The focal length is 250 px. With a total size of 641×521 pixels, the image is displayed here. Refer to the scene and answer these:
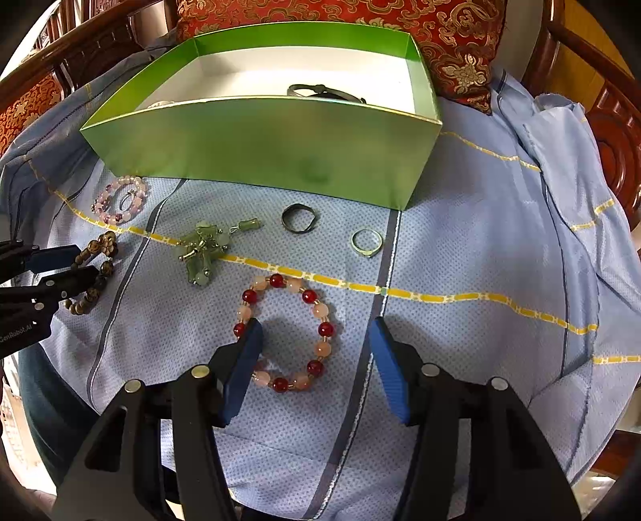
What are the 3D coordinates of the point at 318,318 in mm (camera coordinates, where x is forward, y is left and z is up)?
(130, 0, -30)

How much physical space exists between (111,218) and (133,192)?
0.030 meters

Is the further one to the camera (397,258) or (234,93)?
(234,93)

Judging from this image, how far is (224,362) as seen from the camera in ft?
0.263

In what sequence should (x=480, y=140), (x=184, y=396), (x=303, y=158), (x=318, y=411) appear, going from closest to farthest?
(x=184, y=396) < (x=318, y=411) < (x=303, y=158) < (x=480, y=140)

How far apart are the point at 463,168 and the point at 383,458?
8.53 inches

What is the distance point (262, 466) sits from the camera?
0.091 m

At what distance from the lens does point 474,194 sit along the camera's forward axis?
162 mm

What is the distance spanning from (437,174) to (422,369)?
0.153 m

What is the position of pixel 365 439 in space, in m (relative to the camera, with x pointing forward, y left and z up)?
(0.099, -0.024, -0.088)

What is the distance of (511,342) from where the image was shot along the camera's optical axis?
114 mm

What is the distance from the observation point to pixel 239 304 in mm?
133

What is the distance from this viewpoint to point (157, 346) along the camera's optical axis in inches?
4.72

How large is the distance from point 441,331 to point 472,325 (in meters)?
0.021

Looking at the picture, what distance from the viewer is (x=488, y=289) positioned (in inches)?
5.09

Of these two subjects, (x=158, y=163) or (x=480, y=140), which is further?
(x=480, y=140)

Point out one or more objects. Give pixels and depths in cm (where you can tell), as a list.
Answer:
- metal bangle [325, 93]
- silver ring [367, 243]
- green pendant [202, 253]: 13.8 cm
- dark ring [299, 219]

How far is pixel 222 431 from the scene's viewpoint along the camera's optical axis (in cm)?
10.1
